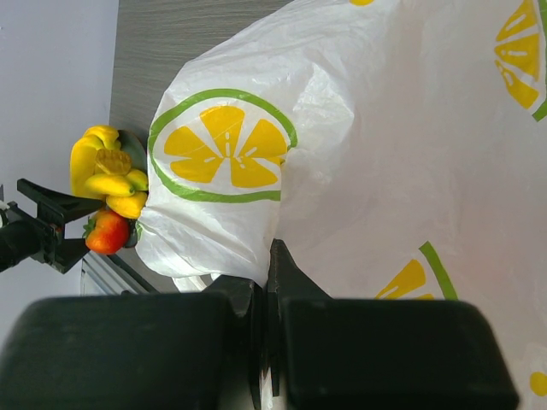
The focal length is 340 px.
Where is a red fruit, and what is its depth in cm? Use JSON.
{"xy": [107, 230], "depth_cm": 55.4}
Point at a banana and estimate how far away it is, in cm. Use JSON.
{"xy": [103, 184], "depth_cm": 52.6}
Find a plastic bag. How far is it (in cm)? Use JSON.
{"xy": [436, 205], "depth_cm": 24.8}
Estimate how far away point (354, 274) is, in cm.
22.3
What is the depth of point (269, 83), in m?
0.17
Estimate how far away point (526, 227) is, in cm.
23.3
